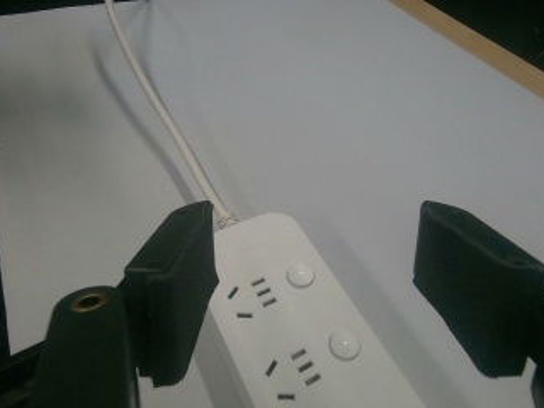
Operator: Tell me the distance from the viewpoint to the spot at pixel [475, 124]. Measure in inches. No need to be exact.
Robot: 14 inches.
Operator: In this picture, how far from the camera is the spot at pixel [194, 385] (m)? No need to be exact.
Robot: 0.19 meters.
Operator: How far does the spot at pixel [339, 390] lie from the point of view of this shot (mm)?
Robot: 165 millimeters.
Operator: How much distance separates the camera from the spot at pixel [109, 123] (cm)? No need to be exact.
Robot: 31 centimeters.
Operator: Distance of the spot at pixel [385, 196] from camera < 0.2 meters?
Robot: No.
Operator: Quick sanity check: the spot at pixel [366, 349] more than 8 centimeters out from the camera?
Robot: Yes.
